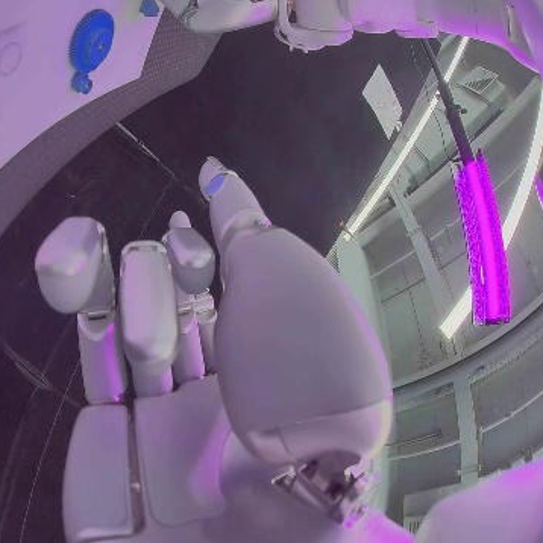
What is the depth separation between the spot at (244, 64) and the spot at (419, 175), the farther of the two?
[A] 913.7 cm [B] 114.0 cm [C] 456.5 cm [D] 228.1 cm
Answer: D
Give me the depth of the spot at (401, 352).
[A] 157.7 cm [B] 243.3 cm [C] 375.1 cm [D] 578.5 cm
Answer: B
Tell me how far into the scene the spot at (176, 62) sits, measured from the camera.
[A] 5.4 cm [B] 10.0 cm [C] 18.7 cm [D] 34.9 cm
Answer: D
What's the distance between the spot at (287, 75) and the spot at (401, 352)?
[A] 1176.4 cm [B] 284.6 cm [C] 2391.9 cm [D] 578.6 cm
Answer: B
